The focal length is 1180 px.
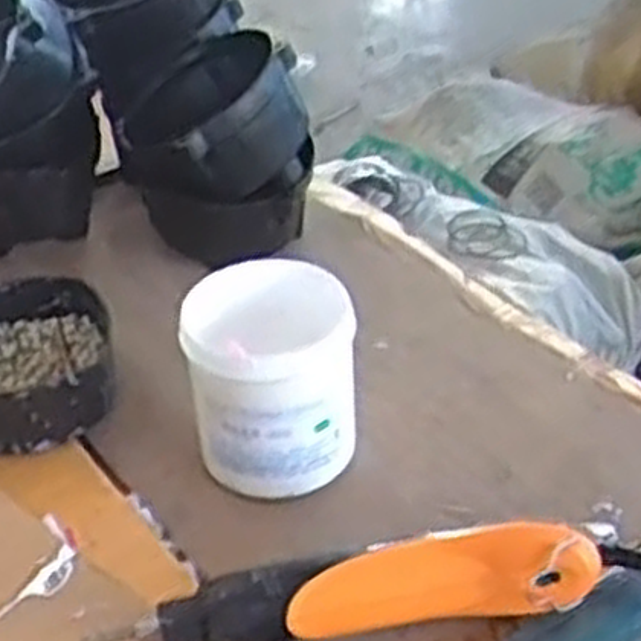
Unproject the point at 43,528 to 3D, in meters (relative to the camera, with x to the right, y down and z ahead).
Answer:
(-0.154, 0.116, 0.648)

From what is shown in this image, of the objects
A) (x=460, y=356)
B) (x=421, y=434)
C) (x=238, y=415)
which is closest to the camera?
(x=238, y=415)

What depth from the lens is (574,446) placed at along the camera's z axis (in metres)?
0.72

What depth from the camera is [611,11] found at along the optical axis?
246.5cm

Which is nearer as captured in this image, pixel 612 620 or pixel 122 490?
pixel 612 620

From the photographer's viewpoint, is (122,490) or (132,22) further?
(132,22)

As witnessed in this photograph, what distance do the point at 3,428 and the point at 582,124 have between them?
69.43 inches

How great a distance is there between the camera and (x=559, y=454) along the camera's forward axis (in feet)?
2.33

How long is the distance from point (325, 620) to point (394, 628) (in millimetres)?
44

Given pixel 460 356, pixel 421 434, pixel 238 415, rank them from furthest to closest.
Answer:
pixel 460 356 > pixel 421 434 > pixel 238 415

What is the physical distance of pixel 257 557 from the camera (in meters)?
0.66

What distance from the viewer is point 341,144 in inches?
115.68

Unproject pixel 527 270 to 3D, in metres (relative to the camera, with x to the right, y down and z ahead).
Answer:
(0.300, -0.071, 1.738)

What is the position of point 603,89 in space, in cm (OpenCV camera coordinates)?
(59.7, -48.7, 255.6)

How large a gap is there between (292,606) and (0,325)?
31.8 centimetres

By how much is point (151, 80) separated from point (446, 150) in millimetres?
1547

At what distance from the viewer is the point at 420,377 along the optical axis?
0.78 meters

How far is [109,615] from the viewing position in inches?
22.93

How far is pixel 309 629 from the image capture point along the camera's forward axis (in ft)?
1.89

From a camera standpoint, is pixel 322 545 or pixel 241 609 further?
pixel 322 545

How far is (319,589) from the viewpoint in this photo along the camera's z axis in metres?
0.57

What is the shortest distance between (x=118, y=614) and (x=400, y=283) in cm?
35.5

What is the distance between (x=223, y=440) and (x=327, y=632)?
5.53 inches
